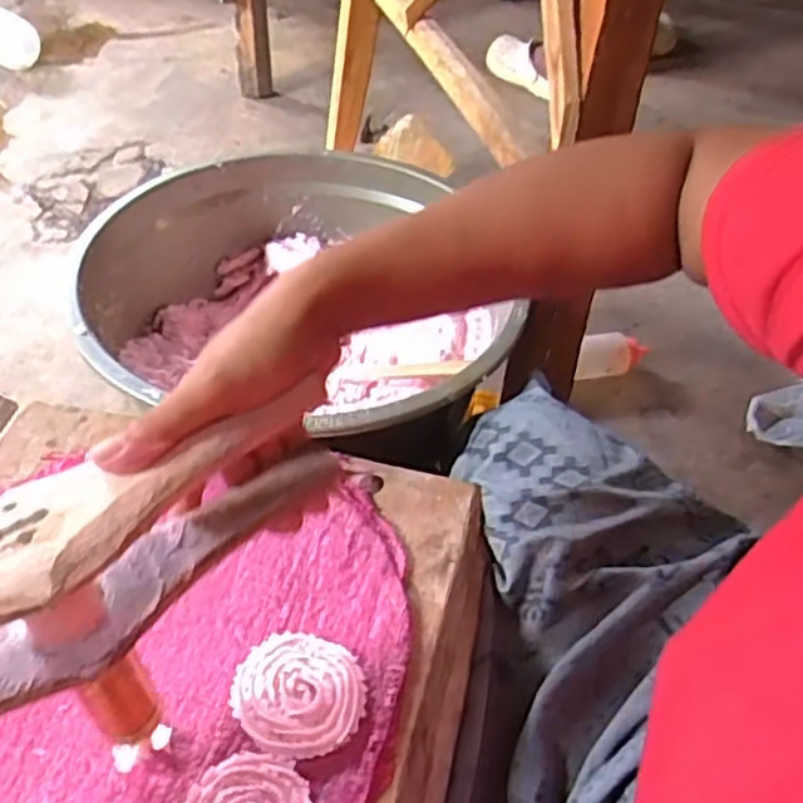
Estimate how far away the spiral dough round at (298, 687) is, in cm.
49.5
